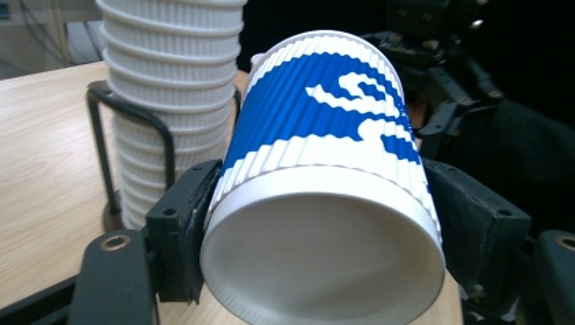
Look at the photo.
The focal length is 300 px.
Input: I want to know how far the cup at pixel (x=325, y=168) is from the camera. Tell me briefly.
Output: About 6.2 centimeters.
Input: Report the depth value at the spot at pixel (x=247, y=295). Answer in a sentence.
Output: The depth is 8.1 centimeters.
Input: in the picture how much farther away the spot at pixel (x=454, y=25) is than the spot at pixel (x=144, y=126)
Tell me briefly.
Output: Roughly 3.2 centimeters farther from the camera.
Input: So how far away from us is the spot at pixel (x=451, y=105) in this picture? Answer in a sentence.
Output: It's roughly 18.0 centimeters from the lens.
Input: does the spot at pixel (x=122, y=171) sit closer to the lens than the spot at pixel (x=294, y=254) does
Reply YES or NO.
Output: NO.
